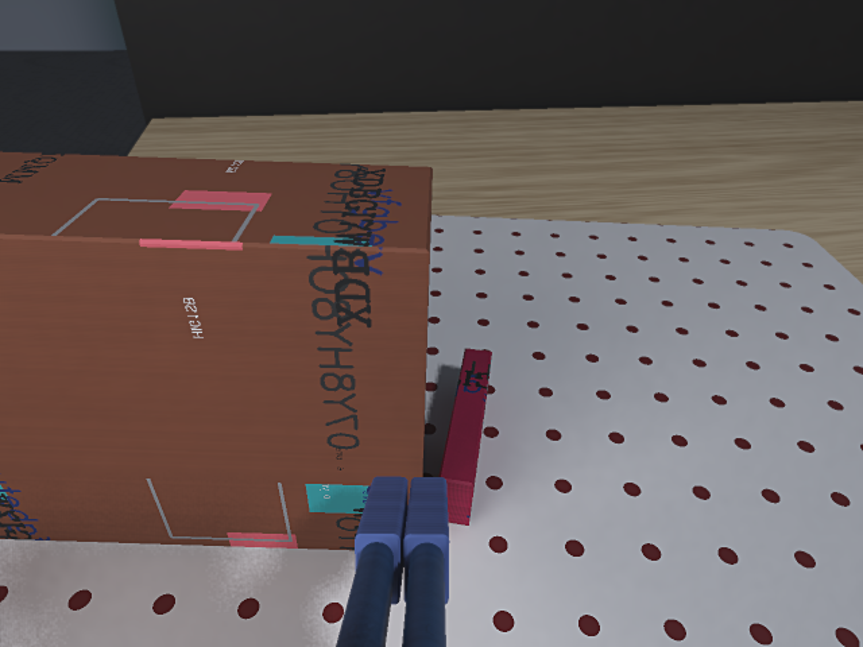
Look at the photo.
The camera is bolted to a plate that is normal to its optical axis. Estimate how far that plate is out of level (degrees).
54 degrees
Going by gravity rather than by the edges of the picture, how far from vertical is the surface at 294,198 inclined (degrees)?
90 degrees
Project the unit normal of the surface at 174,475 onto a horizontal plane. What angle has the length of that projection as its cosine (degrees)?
0 degrees
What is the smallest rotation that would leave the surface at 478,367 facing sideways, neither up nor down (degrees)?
90 degrees
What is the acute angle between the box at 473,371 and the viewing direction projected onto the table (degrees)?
9 degrees
